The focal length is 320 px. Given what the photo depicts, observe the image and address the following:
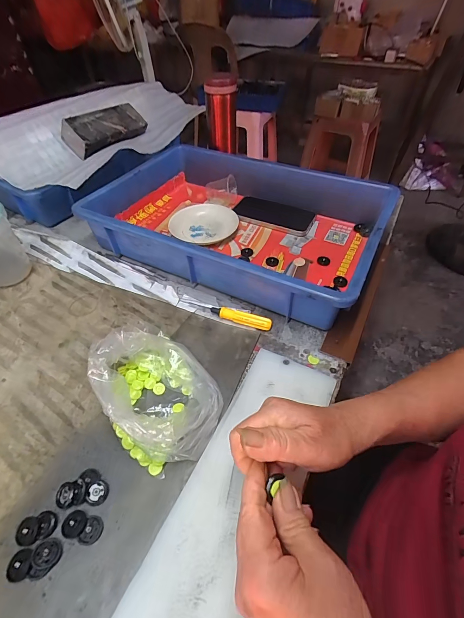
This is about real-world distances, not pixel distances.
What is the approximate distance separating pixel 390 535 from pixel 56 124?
762mm

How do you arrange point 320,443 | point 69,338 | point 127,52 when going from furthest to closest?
point 127,52 → point 69,338 → point 320,443

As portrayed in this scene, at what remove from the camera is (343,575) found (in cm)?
17.5

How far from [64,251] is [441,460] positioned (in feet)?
1.832

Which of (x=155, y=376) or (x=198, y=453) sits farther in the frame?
(x=155, y=376)

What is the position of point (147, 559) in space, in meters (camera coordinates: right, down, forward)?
(-0.067, 0.197, 0.248)

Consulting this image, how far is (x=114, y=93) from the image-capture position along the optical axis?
2.114ft

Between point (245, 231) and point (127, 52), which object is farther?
point (127, 52)

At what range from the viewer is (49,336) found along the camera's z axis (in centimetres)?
40.3

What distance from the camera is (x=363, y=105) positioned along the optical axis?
4.153ft

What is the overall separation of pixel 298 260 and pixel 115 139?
41.4cm

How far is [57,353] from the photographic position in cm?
38.7

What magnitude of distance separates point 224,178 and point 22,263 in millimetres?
369

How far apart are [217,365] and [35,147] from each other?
1.640ft

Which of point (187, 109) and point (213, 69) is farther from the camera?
point (213, 69)

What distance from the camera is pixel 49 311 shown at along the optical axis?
1.414 feet

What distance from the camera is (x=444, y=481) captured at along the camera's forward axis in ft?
0.788

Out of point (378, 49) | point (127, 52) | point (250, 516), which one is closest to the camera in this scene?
point (250, 516)

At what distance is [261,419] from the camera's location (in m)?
0.235

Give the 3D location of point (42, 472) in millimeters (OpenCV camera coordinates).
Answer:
(-178, 154, 297)

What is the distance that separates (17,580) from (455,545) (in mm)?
314

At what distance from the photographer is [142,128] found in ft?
2.071

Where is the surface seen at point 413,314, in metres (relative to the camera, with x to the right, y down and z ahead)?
(0.690, 0.022, 1.196)
